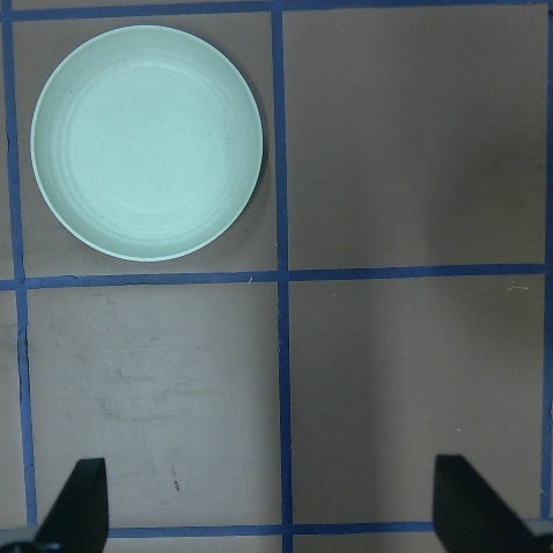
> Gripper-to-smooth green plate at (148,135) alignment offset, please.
left 3.2 inches; up 5.9 inches
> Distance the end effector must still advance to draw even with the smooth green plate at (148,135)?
13.3 inches
